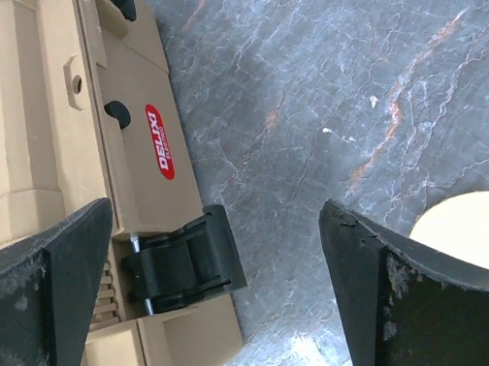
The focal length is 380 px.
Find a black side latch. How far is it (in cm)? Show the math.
Position in the image: (180, 268)
Opposite edges: (132, 278), (234, 244)
Apparent size = √((234 - 132)² + (278 - 244)²) = 108 px
True size ≈ 6.6 cm
Distance = focal length × true size / apparent size = 380 × 6.6 / 108 = 23.2 cm
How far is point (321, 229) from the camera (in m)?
0.15
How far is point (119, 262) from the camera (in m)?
0.22
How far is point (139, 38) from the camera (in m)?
0.38
